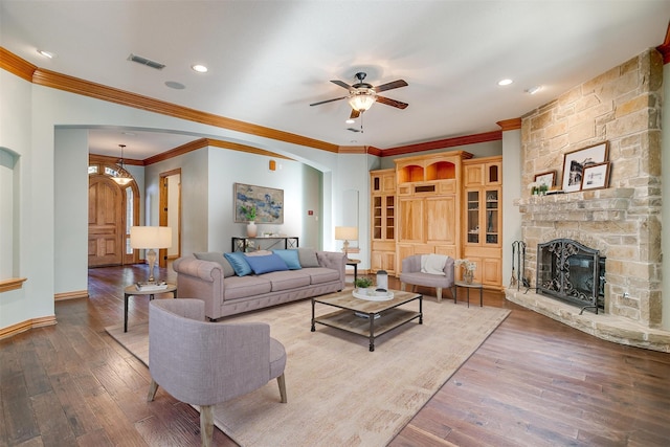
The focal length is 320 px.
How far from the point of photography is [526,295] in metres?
4.70

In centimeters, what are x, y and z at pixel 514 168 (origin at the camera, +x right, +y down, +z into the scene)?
(315, -97, 557)

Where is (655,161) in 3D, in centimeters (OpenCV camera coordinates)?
(339, -65, 336)

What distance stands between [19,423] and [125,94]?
377cm

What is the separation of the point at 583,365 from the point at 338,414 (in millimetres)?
2291

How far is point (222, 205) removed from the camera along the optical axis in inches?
270

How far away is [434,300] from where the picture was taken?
16.4 feet

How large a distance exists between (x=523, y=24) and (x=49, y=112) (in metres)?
5.12

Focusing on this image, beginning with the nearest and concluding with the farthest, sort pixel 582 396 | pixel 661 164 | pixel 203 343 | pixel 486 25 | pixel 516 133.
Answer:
pixel 203 343, pixel 582 396, pixel 486 25, pixel 661 164, pixel 516 133

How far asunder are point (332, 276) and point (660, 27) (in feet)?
15.4

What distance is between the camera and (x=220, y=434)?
74.2 inches

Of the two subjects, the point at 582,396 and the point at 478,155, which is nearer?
the point at 582,396

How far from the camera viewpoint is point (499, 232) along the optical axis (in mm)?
5895

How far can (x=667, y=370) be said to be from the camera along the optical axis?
108 inches

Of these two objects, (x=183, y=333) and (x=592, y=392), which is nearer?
(x=183, y=333)

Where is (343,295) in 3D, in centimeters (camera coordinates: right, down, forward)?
(11, 87, 380)

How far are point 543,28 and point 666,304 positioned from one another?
3.08 meters

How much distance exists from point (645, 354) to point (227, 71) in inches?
206

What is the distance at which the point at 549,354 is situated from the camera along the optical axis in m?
3.06

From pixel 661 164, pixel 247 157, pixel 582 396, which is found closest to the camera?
pixel 582 396

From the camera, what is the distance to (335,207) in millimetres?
7484

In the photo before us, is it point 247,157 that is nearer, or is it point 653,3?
point 653,3

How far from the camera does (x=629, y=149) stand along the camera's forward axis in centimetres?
353
